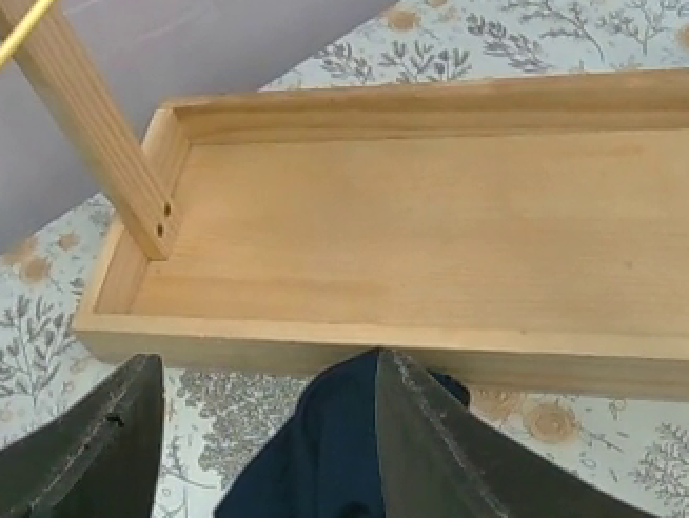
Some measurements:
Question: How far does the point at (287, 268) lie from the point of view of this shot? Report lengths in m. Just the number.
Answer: 0.637

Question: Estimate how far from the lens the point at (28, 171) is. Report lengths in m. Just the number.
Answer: 0.735

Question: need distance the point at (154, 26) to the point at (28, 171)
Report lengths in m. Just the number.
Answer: 0.175

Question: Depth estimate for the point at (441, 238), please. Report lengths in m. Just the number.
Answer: 0.622

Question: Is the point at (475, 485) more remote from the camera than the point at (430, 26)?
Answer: no

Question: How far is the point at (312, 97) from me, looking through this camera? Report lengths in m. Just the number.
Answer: 0.678

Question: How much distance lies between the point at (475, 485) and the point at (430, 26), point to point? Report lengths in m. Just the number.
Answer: 0.728

